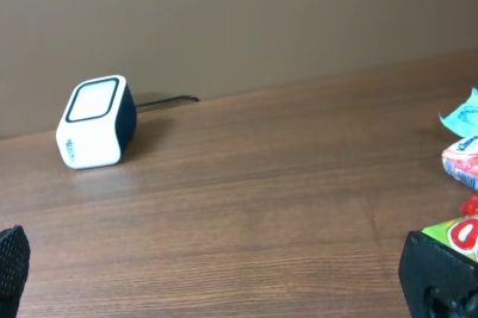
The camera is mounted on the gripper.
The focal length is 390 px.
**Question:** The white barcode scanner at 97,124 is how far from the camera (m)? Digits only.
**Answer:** 0.513

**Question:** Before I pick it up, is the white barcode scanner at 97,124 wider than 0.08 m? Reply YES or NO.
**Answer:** YES

